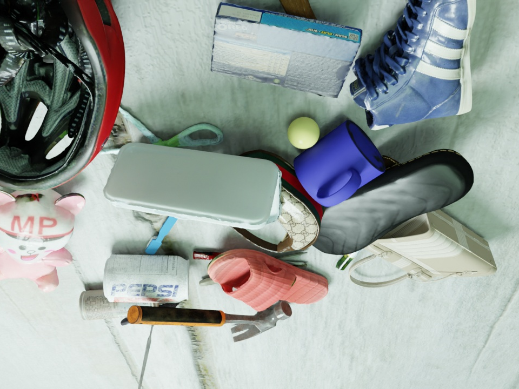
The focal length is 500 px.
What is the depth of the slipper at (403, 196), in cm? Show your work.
Opposite edges: (313, 243), (470, 164)
Actual size parallel to the image plane ≈ 24.5 cm
Size in the image = sqrt((470 - 313)^2 + (243 - 164)^2) = 176 px
Depth = focal length * actual size / size in the image = 500 * 24.5 / 176 = 69.6 cm
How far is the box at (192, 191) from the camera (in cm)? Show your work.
Opposite edges: (110, 171), (280, 198)
Actual size parallel to the image plane ≈ 22.3 cm
Size in the image = sqrt((280 - 110)^2 + (198 - 171)^2) = 172 px
Depth = focal length * actual size / size in the image = 500 * 22.3 / 172 = 64.8 cm
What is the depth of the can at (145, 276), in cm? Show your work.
Opposite edges: (103, 278), (188, 280)
Actual size parallel to the image plane ≈ 14.2 cm
Size in the image = sqrt((188 - 103)^2 + (280 - 278)^2) = 85 px
Depth = focal length * actual size / size in the image = 500 * 14.2 / 85 = 83.5 cm
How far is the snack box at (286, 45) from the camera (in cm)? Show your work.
Opposite edges: (213, 35), (352, 64)
Actual size parallel to the image plane ≈ 15.2 cm
Size in the image = sqrt((352 - 213)^2 + (64 - 35)^2) = 142 px
Depth = focal length * actual size / size in the image = 500 * 15.2 / 142 = 53.5 cm
